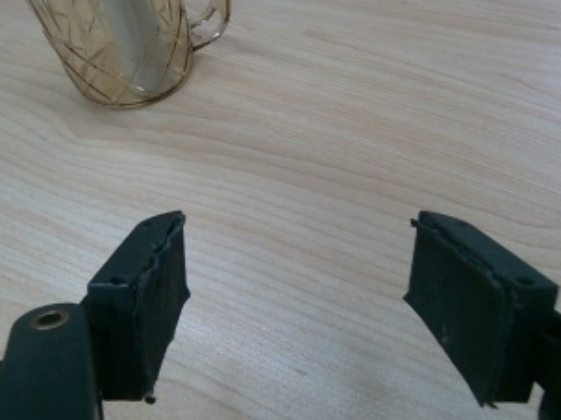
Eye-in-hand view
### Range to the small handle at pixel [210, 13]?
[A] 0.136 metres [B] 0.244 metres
B

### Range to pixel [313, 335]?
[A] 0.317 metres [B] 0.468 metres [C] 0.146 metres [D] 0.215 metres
C

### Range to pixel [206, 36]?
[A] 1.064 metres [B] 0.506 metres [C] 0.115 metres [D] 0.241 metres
D

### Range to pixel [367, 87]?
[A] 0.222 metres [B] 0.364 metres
A

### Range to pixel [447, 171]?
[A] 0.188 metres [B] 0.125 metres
A

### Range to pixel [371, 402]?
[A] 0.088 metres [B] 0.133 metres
B

